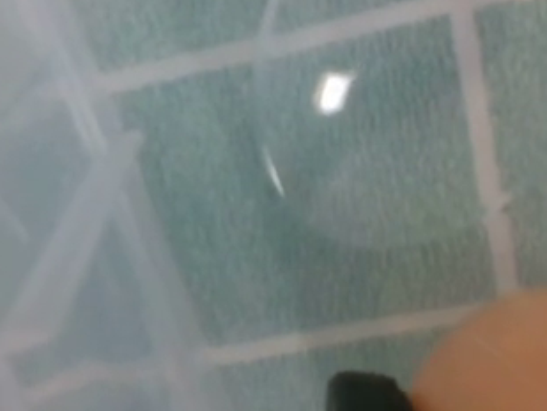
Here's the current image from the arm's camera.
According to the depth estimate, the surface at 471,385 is 0.11 metres from the camera.
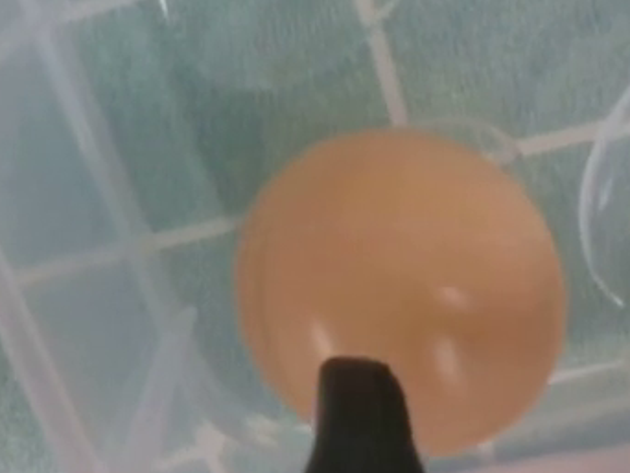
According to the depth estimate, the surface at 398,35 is 0.17 metres from the camera.
